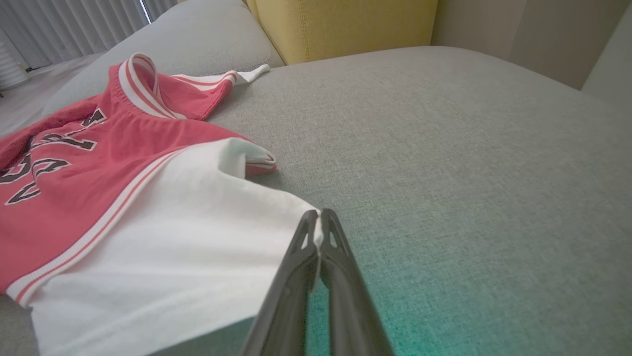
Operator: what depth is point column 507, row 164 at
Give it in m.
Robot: 0.160
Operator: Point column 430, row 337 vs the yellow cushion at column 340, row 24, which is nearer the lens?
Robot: point column 430, row 337
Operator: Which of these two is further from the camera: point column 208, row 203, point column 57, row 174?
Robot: point column 57, row 174
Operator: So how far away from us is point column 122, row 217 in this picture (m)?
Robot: 0.128
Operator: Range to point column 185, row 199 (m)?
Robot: 0.124
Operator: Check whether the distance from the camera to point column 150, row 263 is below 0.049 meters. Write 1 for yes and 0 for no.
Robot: 0
